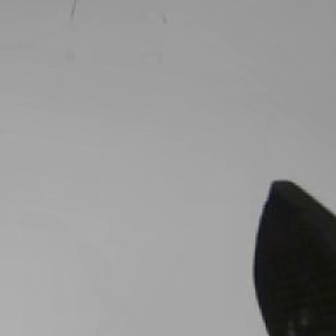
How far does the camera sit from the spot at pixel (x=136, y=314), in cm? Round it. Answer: 34 cm
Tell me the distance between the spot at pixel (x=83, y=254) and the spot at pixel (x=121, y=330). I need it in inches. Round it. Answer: 2 in
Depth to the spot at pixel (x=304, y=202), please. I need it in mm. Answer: 114 mm
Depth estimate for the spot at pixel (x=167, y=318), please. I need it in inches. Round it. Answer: 13 in
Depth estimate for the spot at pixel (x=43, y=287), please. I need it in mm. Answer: 341 mm
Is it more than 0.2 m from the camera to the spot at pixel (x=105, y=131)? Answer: yes
